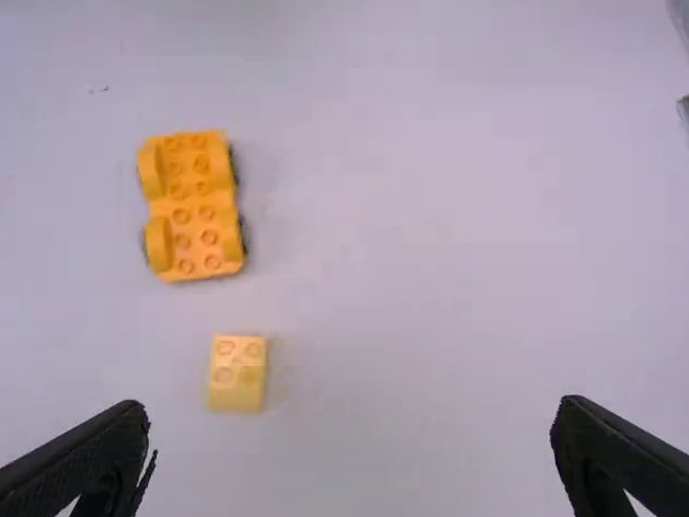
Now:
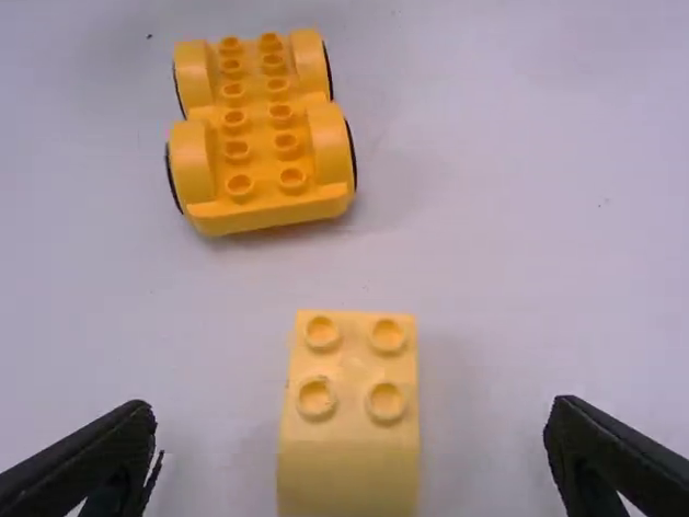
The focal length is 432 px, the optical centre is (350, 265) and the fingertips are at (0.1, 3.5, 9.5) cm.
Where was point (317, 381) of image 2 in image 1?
[222, 367]
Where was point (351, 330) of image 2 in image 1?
[237, 345]
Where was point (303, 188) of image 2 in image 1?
[217, 265]
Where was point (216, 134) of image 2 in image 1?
[168, 222]
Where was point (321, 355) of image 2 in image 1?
[224, 355]
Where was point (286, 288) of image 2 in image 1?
[211, 309]
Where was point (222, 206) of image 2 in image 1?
[175, 274]
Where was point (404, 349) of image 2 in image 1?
[259, 354]
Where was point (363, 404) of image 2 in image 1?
[240, 375]
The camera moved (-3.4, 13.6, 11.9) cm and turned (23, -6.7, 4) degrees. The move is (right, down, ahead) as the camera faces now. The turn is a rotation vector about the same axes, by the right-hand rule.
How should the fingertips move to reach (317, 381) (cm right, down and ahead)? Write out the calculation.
Same point in image 1: (222, 367)
Lens distortion: small
Without the rotation = (222, 367) rotated by (-23, 6.7, -4) degrees = (271, 585)
Shift in y = 585 − 381 = 204 px
Pixels from centre = 585 − 265 = 320 px
Depth = (focal length × move down − pixels from centre × move ahead) ÷ shift = (432 × 13.6 − 320 × 11.9) ÷ 204 = (5875.2 − 3808) ÷ 204 = 2067.2 ÷ 204 = 10.1 cm
Right of the camera = (x − centre x) × depth ÷ focal length = (317 − 350) × 10.1 ÷ 432 = -0.8 cm
Down from the camera = (y − centre y) × depth ÷ focal length = (381 − 265) × 10.1 ÷ 432 = 2.7 cm
From the fingertips = (right, down, depth) − fingertips = (-0.8, 2.7, 10.1) − (0.1, 3.5, 9.5) = (-0.9, -0.8, 0.6) cm
Would closing now pinch that exact spot? maybe
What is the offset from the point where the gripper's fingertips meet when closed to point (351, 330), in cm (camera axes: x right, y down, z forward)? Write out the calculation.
Same point in image 1: (237, 345)
Lens distortion: small
Without the rotation = (237, 345) rotated by (-23, 6.7, -4) degrees = (288, 554)
Shift in y = 554 − 330 = 224 px
Pixels from centre = 554 − 265 = 289 px
Depth = (focal length × move down − pixels from centre × move ahead) ÷ shift = (432 × 13.6 − 289 × 11.9) ÷ 224 = (5875.2 − 3439.1) ÷ 224 = 2436.1 ÷ 224 = 10.9 cm
Right of the camera = (x − centre x) × depth ÷ focal length = (351 − 350) × 10.9 ÷ 432 = 0.0 cm
Down from the camera = (y − centre y) × depth ÷ focal length = (330 − 265) × 10.9 ÷ 432 = 1.6 cm
From the fingertips = (right, down, depth) − fingertips = (0.0, 1.6, 10.9) − (0.1, 3.5, 9.5) = (-0.1, -1.9, 1.4) cm
Would closing now pinch that exact spot? no
